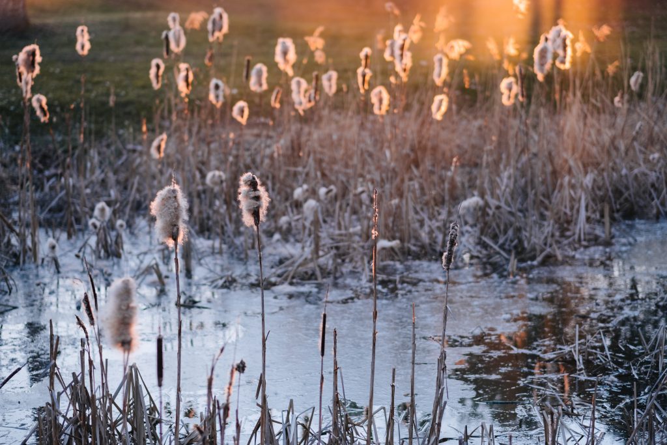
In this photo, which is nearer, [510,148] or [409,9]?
[510,148]

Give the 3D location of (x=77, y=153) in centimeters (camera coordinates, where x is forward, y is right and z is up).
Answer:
(588, -183, 49)

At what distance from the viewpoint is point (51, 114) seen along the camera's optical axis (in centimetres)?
861

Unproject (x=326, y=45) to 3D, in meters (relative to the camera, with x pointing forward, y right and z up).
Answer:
(14.04, -0.13, 3.02)

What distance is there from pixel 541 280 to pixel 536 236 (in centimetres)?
46

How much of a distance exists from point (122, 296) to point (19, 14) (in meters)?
14.6

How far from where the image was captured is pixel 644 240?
4887 millimetres

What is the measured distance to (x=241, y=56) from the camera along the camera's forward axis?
13266 mm

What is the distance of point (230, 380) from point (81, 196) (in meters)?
3.78

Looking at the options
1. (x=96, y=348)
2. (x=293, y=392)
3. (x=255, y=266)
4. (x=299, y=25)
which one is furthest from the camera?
(x=299, y=25)

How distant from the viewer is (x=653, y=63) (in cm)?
788

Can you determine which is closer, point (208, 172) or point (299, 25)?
point (208, 172)

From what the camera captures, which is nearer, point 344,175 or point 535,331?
point 535,331

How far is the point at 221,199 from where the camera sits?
5027 mm

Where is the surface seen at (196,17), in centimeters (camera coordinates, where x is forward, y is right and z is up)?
(663, -110, 165)

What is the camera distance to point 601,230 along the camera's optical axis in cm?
506

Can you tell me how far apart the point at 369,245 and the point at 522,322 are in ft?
4.02

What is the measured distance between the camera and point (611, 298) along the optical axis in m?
3.81

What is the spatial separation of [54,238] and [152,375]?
224cm

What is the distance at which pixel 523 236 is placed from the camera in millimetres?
4699

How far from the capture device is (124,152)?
6.46 m

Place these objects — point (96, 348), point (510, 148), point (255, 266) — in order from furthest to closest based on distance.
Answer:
point (510, 148), point (255, 266), point (96, 348)

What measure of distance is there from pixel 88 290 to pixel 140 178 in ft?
6.25
